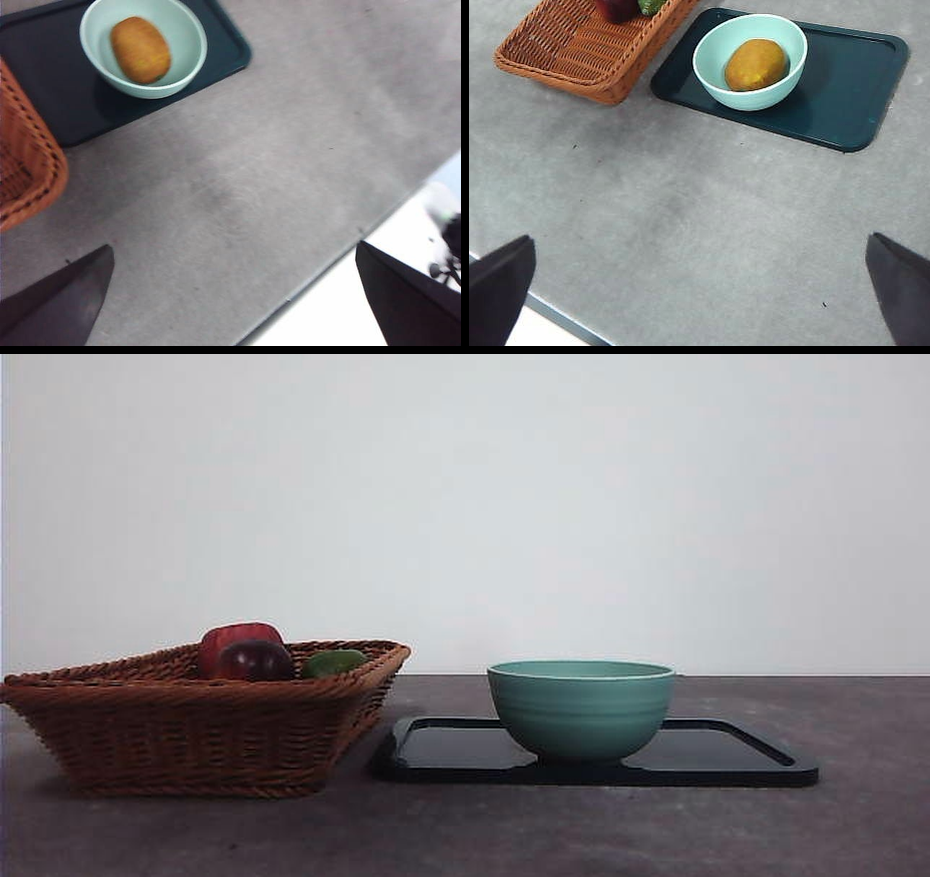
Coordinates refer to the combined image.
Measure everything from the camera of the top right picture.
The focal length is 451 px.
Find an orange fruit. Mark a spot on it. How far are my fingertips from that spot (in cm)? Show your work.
Where the fingertips would meet: at (704, 248), depth ≈ 12.3 cm
Orange fruit: at (755, 64), depth ≈ 47.8 cm
Ahead = object depth - fingertip depth = 47.8 - 12.3 = 35.5 cm
Right of the fingertips ≈ 5.7 cm
Down from the fingertips ≈ -11.0 cm
Straight-line distance = √(ahead² + right² + down²) = √(35.5² + 5.7² + (-11.0)²) = 37.6 cm
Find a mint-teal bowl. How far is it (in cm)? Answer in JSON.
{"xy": [708, 55], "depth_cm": 50.6}
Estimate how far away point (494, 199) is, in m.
0.507
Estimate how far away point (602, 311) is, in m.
0.402
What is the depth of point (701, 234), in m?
0.425
